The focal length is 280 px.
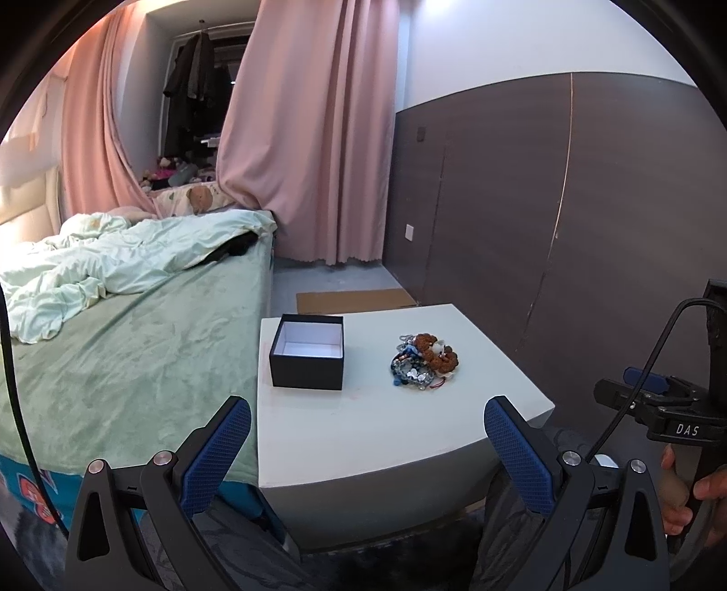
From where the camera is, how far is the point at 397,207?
1802 millimetres

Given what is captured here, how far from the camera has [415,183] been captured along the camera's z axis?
152.9 centimetres

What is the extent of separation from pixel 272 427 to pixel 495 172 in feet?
3.562

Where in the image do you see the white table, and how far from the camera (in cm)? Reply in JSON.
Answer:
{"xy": [363, 436], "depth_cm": 33.4}

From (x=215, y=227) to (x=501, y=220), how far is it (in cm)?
105.5

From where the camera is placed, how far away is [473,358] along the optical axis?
19.18 inches

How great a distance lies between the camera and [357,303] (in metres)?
1.611

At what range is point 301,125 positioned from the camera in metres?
1.441

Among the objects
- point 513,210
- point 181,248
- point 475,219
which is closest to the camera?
point 181,248

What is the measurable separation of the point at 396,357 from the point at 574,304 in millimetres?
587

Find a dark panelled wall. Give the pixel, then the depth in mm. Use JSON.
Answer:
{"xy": [567, 218], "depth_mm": 624}

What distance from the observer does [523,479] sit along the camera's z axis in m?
0.071

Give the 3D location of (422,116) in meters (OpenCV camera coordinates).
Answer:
(0.332, -1.171, 1.316)

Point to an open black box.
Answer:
[308,351]

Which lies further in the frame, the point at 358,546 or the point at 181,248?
the point at 181,248

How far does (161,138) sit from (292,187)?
1.756m

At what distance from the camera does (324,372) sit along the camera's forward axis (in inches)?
15.23

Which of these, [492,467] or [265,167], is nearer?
[492,467]

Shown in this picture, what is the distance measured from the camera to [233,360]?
439mm

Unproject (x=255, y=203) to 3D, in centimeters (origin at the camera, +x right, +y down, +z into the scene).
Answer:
(-71.9, -73.2, 161.5)

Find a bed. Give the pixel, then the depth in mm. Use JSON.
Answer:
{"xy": [136, 345], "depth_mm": 421}
